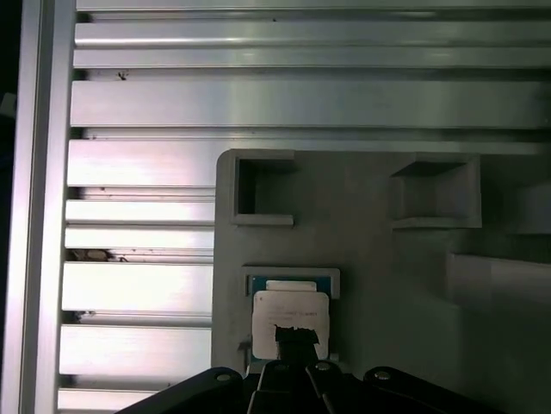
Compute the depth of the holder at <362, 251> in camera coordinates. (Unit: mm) 207 mm.
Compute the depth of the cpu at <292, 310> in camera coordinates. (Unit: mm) 192 mm.
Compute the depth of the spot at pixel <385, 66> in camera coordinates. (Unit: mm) 219 mm.
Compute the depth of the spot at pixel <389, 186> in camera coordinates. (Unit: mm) 208 mm.
